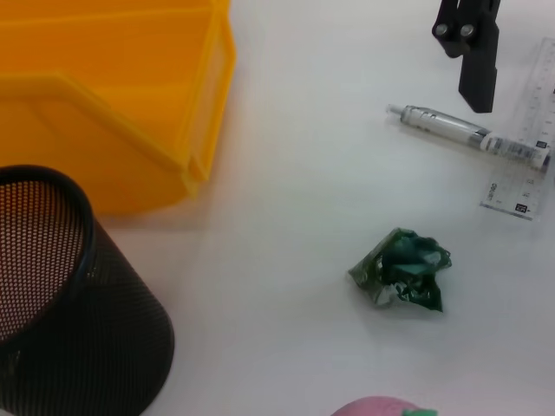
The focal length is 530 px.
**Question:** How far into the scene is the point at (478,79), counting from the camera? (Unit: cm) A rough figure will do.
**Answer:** 20 cm, roughly.

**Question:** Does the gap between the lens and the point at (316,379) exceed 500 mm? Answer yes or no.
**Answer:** No

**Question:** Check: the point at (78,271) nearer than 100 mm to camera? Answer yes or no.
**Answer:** No

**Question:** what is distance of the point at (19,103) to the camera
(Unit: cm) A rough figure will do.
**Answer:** 24 cm or so.

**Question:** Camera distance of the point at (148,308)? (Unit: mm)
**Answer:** The point at (148,308) sits about 243 mm away.

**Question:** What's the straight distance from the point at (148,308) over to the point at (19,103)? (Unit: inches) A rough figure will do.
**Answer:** About 4 in, straight-line.

